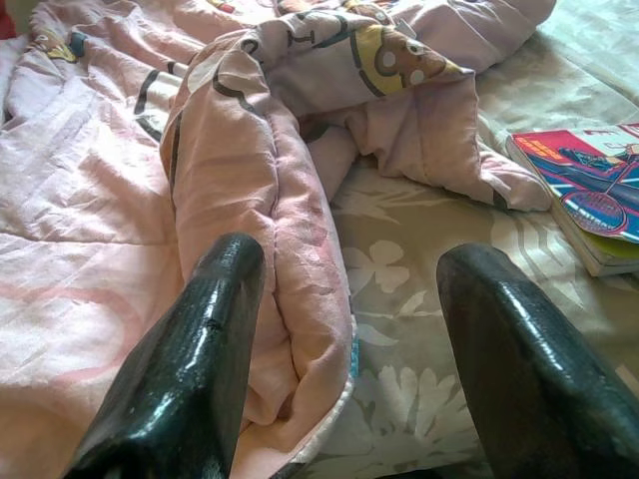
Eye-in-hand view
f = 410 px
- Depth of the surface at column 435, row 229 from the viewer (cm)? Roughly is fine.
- 26 centimeters
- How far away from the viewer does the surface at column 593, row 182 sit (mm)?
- 269 millimeters
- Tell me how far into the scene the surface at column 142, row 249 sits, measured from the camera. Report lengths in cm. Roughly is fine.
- 25 centimeters
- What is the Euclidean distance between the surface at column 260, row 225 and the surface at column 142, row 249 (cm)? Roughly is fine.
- 11 centimeters
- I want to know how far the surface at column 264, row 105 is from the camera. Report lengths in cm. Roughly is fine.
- 21 centimeters
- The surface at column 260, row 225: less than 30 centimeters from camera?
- Yes
